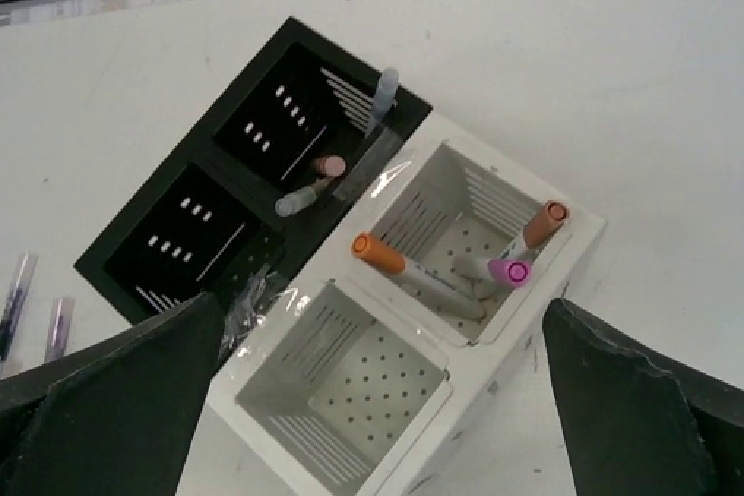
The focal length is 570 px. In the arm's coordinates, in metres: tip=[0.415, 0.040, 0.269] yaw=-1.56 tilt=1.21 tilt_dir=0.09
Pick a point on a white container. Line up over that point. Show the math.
White container: at (402, 457)
Spot straight below the gripper: (441, 366)
Gap right in the image ≈ -0.017 m
Gap up in the image ≈ -0.040 m
Image right, in the arm's axes = (cos(yaw), sin(yaw)) = (cos(-1.56), sin(-1.56)) = (0.011, -1.000)
Image up, in the arm's axes = (-sin(yaw), cos(yaw)) = (1.000, 0.011)
Move = gap right · image right + gap up · image up = -0.017 · (0.011, -1.000) + (-0.040) · (1.000, 0.011) = (-0.040, 0.017) m
New position = tip + move = (0.415, 0.040) + (-0.040, 0.017) = (0.375, 0.057) m
Length of the move = √((-0.040)² + 0.017²) = 0.043 m
Lined up before the move (within 0.02 m)? 0.043 ≥ 0.02, so no
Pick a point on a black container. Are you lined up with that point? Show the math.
Black container: at (129, 267)
Spot straight below the gripper: (441, 366)
Gap right in the image ≈ -0.180 m
Gap up in the image ≈ 0.059 m
Image right, in the arm's axes = (cos(yaw), sin(yaw)) = (cos(-1.56), sin(-1.56)) = (0.011, -1.000)
Image up, in the arm's axes = (-sin(yaw), cos(yaw)) = (1.000, 0.011)
Move = gap right · image right + gap up · image up = -0.180 · (0.011, -1.000) + 0.059 · (1.000, 0.011) = (0.057, 0.181) m
New position = tip + move = (0.415, 0.040) + (0.057, 0.181) = (0.472, 0.221) m
Length of the move = √(0.057² + 0.181²) = 0.190 m
Lined up (within 0.02 m)? 0.190 ≥ 0.02, so no
